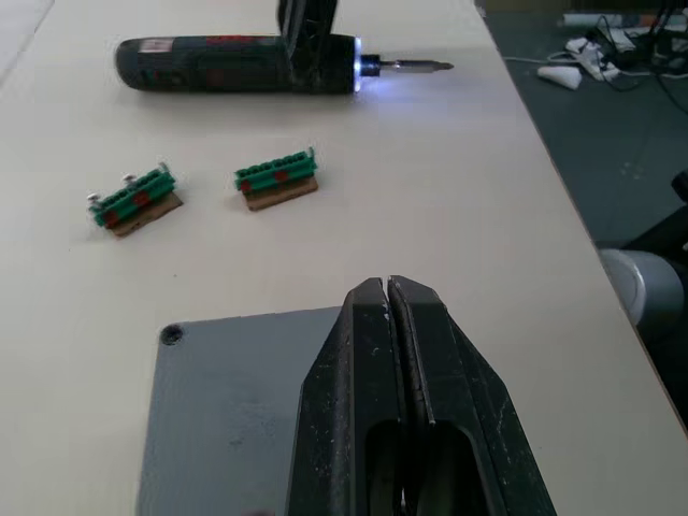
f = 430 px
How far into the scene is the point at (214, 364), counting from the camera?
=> 12.7 centimetres.
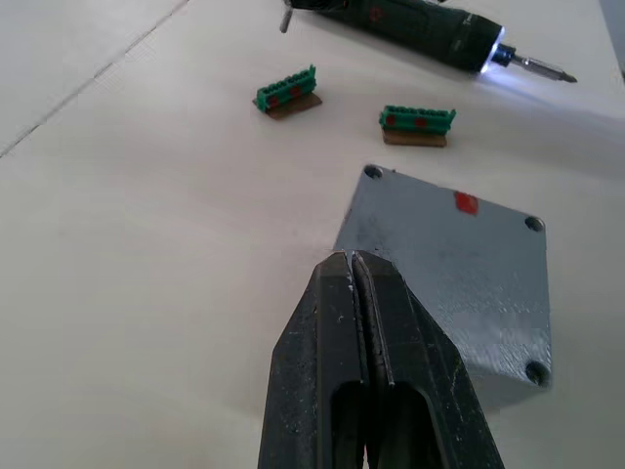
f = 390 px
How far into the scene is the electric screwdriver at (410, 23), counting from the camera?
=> 27.7 centimetres.
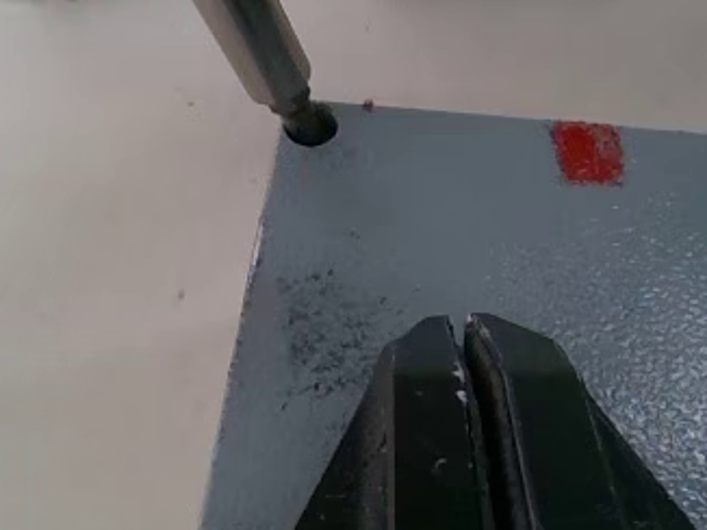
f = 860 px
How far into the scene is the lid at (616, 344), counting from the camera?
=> 9.9 centimetres.
